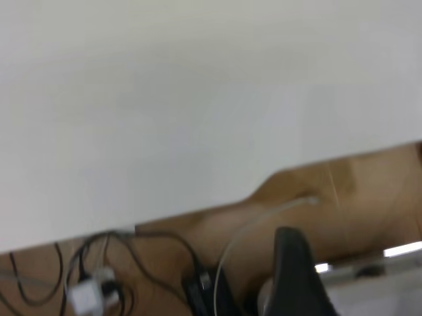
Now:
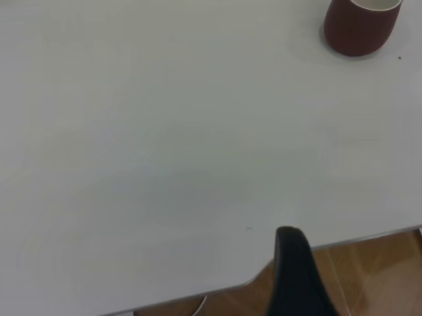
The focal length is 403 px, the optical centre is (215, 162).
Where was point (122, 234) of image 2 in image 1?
[111, 149]
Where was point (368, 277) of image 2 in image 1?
[358, 162]
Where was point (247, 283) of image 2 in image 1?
[245, 197]
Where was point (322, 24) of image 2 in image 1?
out of view
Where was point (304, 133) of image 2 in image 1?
[312, 32]
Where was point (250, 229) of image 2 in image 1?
[248, 143]
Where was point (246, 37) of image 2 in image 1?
out of view
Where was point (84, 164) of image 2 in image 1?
[61, 70]
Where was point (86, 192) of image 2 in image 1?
[67, 102]
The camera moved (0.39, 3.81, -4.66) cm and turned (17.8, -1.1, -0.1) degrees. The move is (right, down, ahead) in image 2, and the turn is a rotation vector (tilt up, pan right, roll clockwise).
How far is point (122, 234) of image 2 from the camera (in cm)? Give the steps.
Same point in image 1: (111, 149)
Lens distortion: small
Without the rotation = (111, 149) rotated by (-17.8, 1.1, 0.1) degrees = (115, 277)
Parallax in y = 277 - 234 = 43 px
Pixels from centre = 277 - 162 = 115 px
Depth = (focal length * move down - pixels from centre * move ahead) / parallax = (403 * 3.81 - 115 * (-4.66)) / 43 = (1535.43 - (-535.9)) / 43 = 2071.33 / 43 = 48.2 cm
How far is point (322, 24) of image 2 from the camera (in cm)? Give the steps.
Same point in image 1: out of view, so can't triangulate
Depth ~ 62.5 cm
